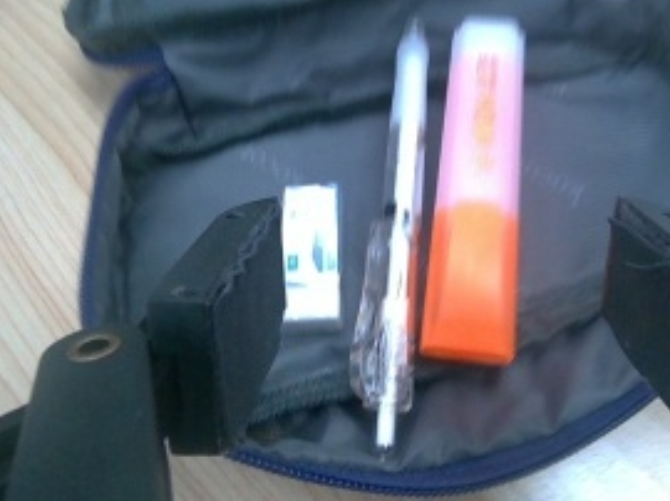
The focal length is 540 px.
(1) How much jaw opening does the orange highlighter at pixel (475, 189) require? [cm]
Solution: 2.4 cm
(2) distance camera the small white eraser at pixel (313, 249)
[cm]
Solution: 15.8 cm
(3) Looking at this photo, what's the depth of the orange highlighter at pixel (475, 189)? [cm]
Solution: 15.4 cm
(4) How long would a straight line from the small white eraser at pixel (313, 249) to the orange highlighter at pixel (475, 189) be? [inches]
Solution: 2.0 in
